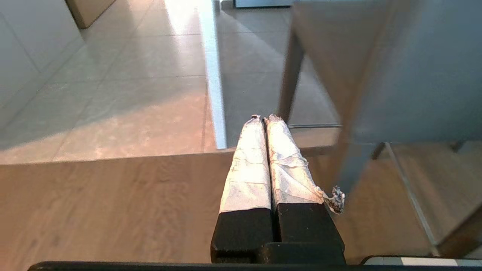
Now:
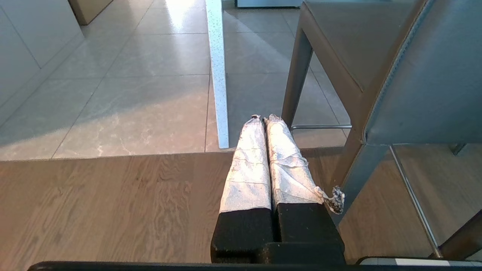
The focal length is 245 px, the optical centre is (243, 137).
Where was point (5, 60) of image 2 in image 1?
[4, 64]
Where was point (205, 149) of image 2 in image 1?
[203, 150]
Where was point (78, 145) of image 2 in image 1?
[77, 148]
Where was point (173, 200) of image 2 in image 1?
[170, 201]
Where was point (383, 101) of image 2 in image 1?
[365, 99]
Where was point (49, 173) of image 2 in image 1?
[48, 176]
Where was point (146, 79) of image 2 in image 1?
[145, 81]
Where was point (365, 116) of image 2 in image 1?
[350, 115]
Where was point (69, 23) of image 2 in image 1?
[68, 27]
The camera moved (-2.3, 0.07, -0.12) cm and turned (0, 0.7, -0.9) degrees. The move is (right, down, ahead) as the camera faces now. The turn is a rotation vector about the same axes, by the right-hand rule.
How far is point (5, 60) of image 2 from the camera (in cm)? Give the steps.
Match in image 1: (4, 64)
Lens distortion: small
Without the rotation = (4, 64) rotated by (0, -0.7, 0.9) degrees = (-1, 59)
Parallax in x = -1 - 5 = -6 px, too small to triangulate
Depth ~ 115.5 cm
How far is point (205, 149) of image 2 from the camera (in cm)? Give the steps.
Match in image 1: (203, 150)
Lens distortion: small
Without the rotation = (203, 150) rotated by (0, -0.7, 0.9) degrees = (200, 149)
Parallax in x = 200 - 205 = -5 px, too small to triangulate
Depth ~ 103.6 cm
